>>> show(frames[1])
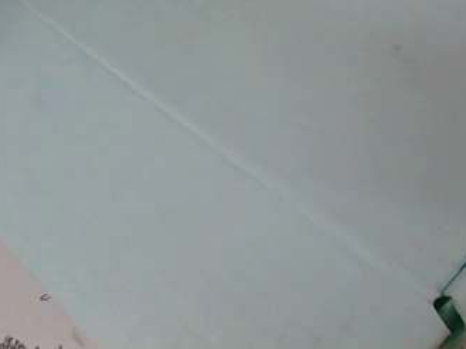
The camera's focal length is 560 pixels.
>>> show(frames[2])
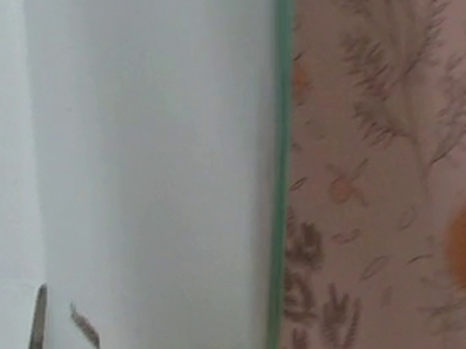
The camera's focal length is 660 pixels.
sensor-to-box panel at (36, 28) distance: 17.9cm
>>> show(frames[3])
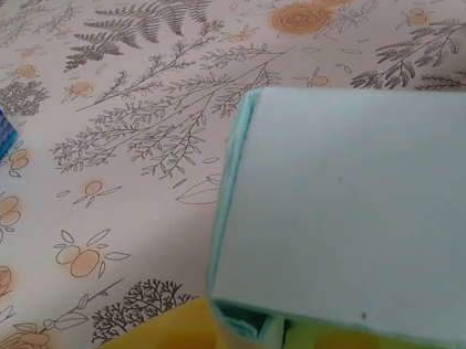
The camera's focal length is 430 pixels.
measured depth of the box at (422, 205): 5.4cm
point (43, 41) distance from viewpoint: 33.1cm
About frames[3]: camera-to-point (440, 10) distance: 26.9cm
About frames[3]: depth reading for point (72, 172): 22.1cm
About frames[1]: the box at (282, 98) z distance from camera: 10.3cm
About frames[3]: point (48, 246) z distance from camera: 19.0cm
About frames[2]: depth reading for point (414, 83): 26.2cm
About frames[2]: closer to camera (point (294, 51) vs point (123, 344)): point (123, 344)
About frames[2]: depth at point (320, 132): 24.8cm
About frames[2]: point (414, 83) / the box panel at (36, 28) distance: 15.1cm
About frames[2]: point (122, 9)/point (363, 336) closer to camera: point (122, 9)
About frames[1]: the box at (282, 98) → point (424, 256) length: 3.9cm
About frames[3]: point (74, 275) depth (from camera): 17.7cm
